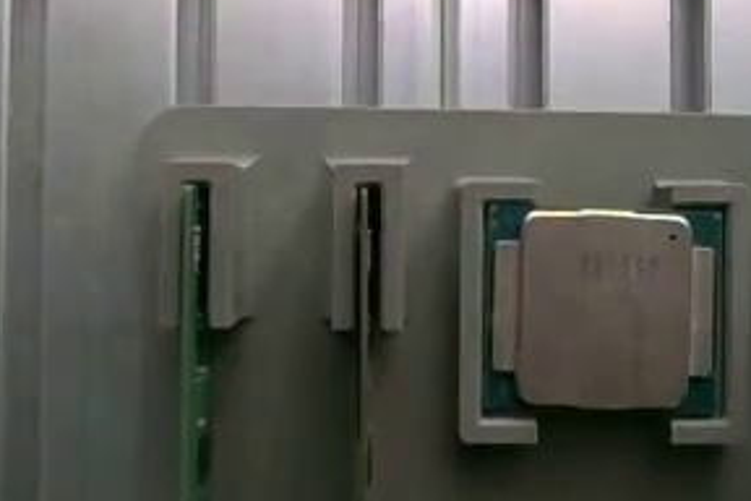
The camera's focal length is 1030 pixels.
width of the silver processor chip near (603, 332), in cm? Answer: 3.8 centimetres
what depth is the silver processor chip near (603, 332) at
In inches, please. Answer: 8.9 inches
